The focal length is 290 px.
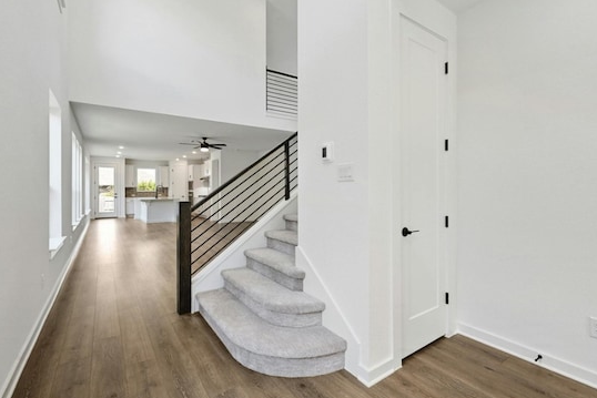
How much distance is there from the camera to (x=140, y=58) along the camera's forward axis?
4.44 meters

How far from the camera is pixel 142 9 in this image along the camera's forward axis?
448cm

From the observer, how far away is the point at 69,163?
13.6 feet

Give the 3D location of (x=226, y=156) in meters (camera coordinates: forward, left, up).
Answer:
(9.05, 2.20, 1.34)

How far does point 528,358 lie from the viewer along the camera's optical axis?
2025mm

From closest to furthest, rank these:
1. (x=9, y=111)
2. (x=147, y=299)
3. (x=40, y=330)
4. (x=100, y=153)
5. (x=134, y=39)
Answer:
(x=9, y=111), (x=40, y=330), (x=147, y=299), (x=134, y=39), (x=100, y=153)

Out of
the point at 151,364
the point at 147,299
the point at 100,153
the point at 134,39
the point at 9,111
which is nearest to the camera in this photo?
the point at 9,111

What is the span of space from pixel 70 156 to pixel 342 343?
4.52 metres

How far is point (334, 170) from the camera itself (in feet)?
6.93

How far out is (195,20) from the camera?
4.88m

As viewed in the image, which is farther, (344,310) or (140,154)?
(140,154)

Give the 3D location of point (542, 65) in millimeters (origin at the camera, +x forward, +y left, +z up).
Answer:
(1917, -1760, 961)

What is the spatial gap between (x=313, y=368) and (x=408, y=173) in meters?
1.52

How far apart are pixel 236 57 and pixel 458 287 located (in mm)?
5104

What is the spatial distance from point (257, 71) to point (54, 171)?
359cm

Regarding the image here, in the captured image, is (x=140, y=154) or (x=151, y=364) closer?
(x=151, y=364)

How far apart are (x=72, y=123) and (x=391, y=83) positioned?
516 cm

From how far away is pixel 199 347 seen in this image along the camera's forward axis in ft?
7.60

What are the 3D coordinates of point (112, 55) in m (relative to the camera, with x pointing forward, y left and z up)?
(4.25, 2.67, 2.09)

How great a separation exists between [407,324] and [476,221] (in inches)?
41.3

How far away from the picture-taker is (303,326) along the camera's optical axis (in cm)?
221

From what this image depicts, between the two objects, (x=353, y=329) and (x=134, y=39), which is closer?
(x=353, y=329)

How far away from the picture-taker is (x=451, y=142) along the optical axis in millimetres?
2394
